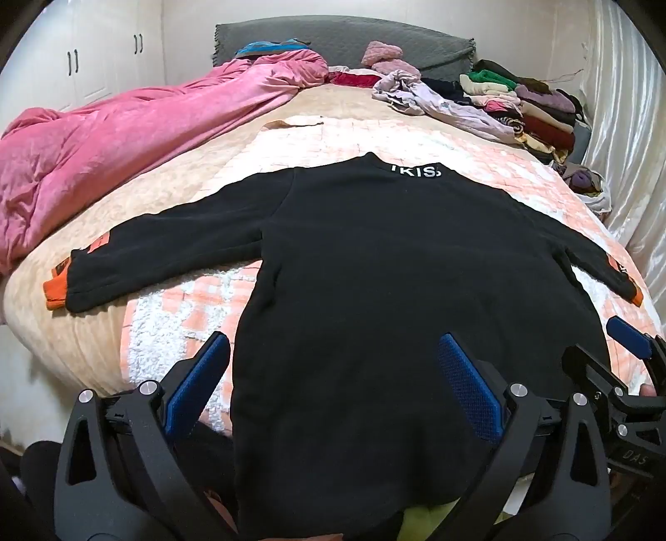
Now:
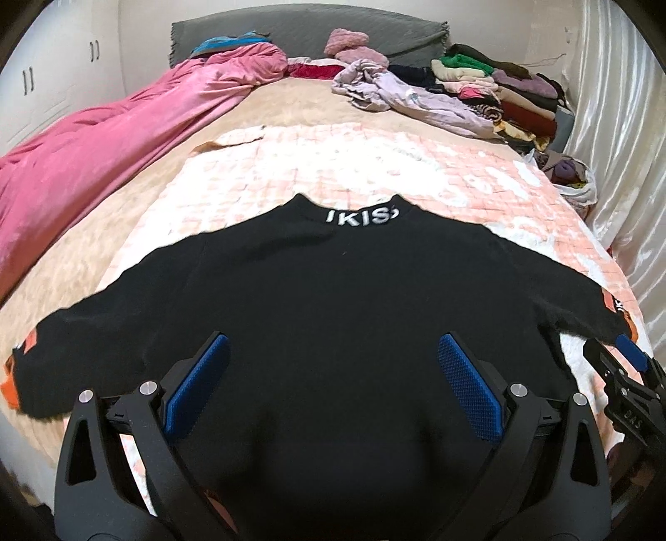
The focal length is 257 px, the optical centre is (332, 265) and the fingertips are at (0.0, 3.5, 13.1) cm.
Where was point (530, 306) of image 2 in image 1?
[543, 241]
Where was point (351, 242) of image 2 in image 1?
[409, 187]
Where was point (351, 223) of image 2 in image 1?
[409, 174]
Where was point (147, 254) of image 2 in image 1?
[247, 176]
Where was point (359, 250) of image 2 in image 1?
[413, 194]
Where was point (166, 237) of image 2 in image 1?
[261, 170]
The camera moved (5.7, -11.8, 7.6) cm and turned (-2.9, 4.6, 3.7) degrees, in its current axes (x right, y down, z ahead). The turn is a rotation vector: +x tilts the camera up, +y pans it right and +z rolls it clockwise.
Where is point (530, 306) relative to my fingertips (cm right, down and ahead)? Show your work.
Match in image 1: (543, 241)
Lens distortion: too large to triangulate
Estimated depth ≈ 22.8 cm
Right of the camera ≈ 22.7 cm
Down from the camera ≈ 4.7 cm
Offset = (right, down, depth) - fingertips = (22.7, 4.7, 22.8) - (0.0, 3.5, 13.1) = (22.7, 1.2, 9.7) cm
Between the fingers? no
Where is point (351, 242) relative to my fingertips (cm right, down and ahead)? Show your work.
Match in image 1: (409, 187)
Lens distortion: too large to triangulate
Estimated depth ≈ 27.4 cm
Right of the camera = (x - centre x) × depth / focal length = (351 - 332) × 27.4 / 257 = 2.0 cm
Down from the camera = (y - centre y) × depth / focal length = (242 - 265) × 27.4 / 257 = -2.5 cm
Offset = (right, down, depth) - fingertips = (2.0, -2.5, 27.4) - (0.0, 3.5, 13.1) = (2.0, -6.0, 14.3) cm
Between the fingers? no
